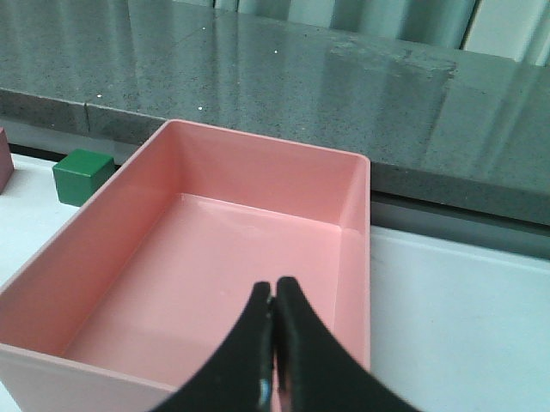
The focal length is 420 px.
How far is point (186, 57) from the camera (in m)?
0.712
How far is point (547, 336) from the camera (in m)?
0.436
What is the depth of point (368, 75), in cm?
76.4
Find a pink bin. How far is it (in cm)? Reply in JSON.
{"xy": [112, 317], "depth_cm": 38.2}
